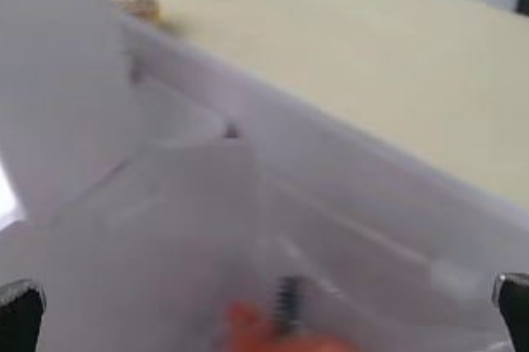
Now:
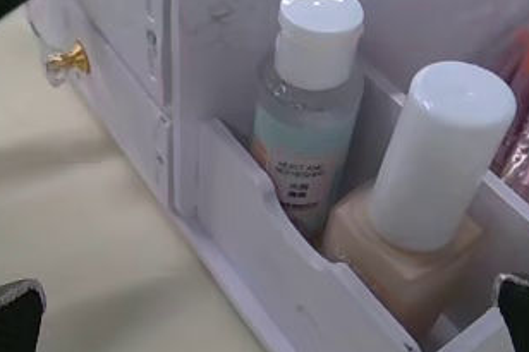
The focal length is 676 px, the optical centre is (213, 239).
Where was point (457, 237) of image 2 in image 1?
out of view
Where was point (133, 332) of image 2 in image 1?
out of view
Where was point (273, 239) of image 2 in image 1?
out of view
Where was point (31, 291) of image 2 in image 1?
on the gripper
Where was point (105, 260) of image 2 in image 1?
out of view
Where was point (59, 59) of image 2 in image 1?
out of view
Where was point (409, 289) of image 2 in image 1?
out of view
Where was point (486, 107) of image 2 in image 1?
out of view
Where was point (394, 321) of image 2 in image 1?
out of view
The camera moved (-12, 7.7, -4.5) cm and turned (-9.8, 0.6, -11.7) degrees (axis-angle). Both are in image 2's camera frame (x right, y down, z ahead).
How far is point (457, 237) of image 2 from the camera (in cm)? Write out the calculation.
Same point in image 1: out of view, so can't triangulate
Estimated depth ≈ 17.7 cm
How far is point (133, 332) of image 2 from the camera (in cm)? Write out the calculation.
Same point in image 1: out of view, so can't triangulate
Estimated depth ≈ 24.1 cm
